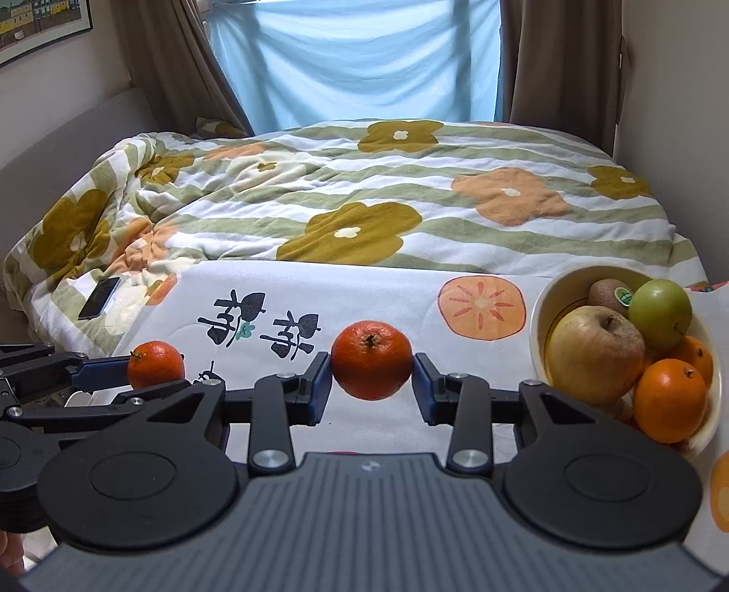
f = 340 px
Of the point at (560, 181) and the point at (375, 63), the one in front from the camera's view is the point at (560, 181).
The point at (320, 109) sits 4.7 ft from the camera.
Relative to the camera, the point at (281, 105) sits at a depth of 4.7 ft.
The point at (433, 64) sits 4.1 ft from the camera.
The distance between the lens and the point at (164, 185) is 3.1 ft.
